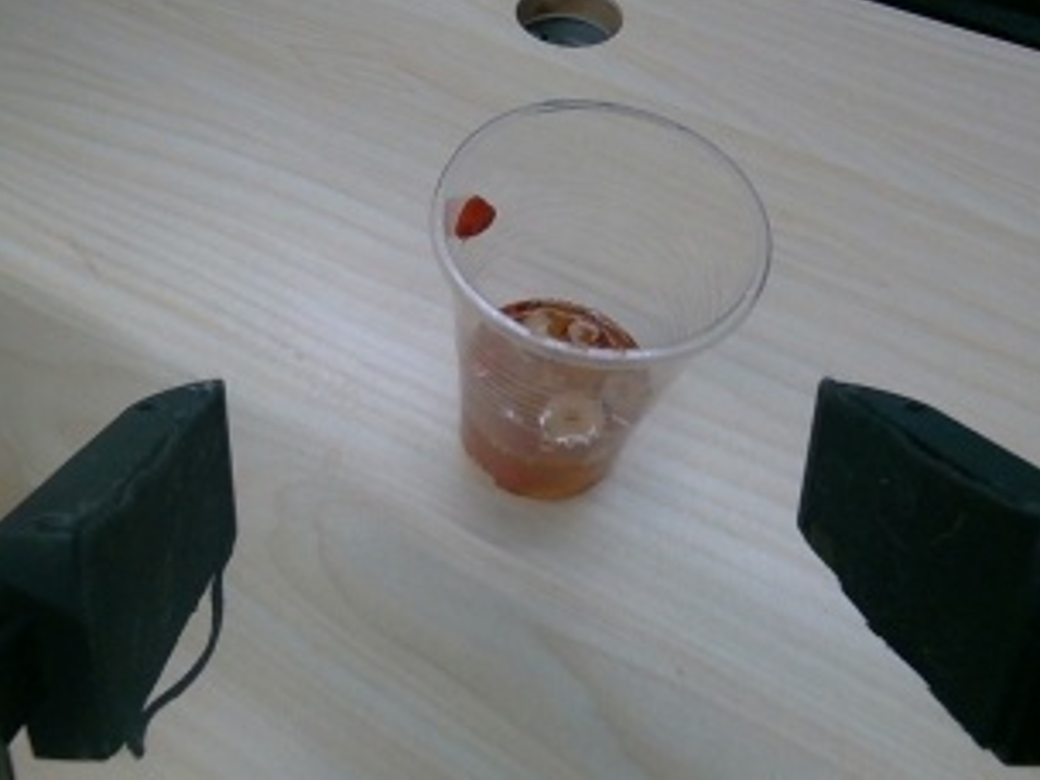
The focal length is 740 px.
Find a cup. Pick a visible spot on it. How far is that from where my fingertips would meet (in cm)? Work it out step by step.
Where the fingertips would meet: at (508, 426), depth ≈ 11.2 cm
Cup: at (600, 224), depth ≈ 18.7 cm
Forward = object depth - fingertip depth = 18.7 - 11.2 = 7.5 cm
Right of the fingertips ≈ 2.9 cm
Down from the fingertips ≈ -4.5 cm
Straight-line distance = √(forward² + right² + down²) = √(7.5² + 2.9² + (-4.5)²) = 9.2 cm
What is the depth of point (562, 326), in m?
0.202
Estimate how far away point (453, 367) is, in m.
0.241
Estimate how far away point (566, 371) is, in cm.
14.6
